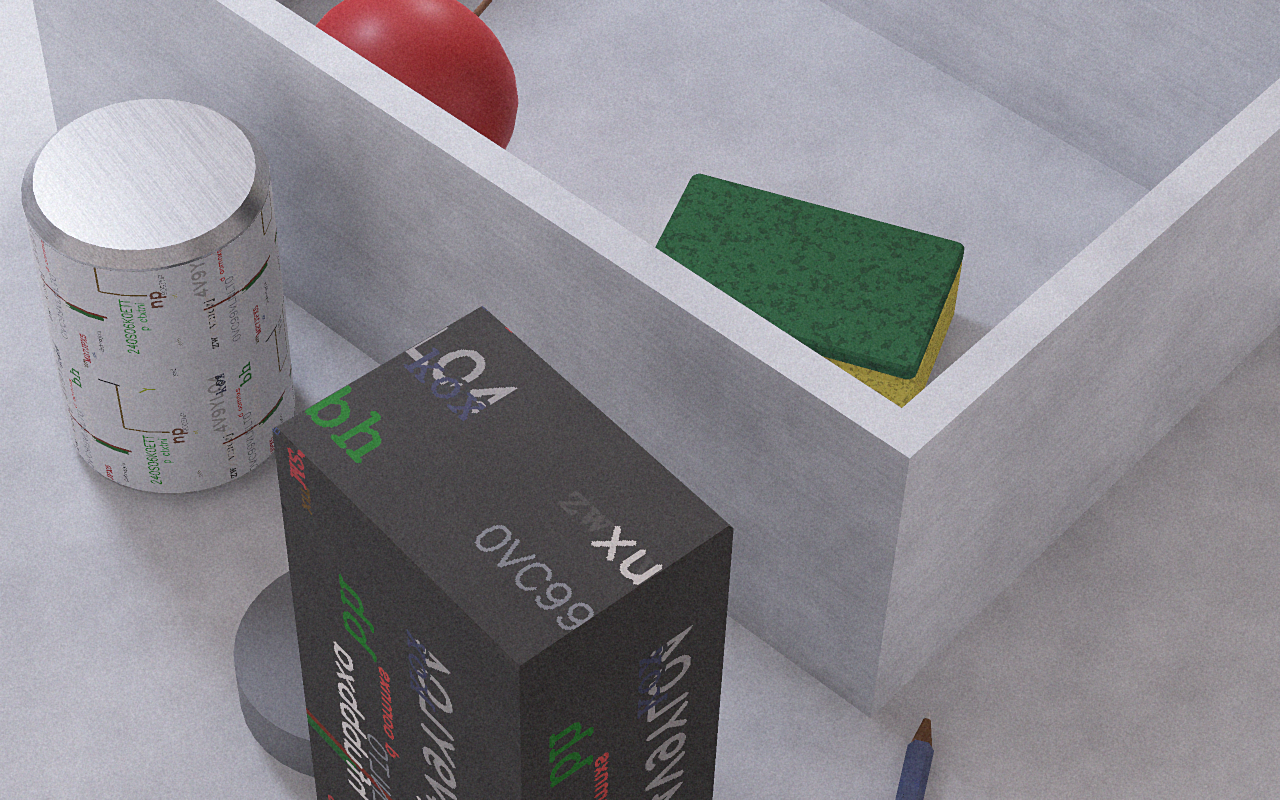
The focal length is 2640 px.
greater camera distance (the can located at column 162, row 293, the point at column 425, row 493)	can located at column 162, row 293
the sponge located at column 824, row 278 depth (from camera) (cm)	86.8
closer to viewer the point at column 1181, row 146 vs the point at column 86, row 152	point at column 86, row 152
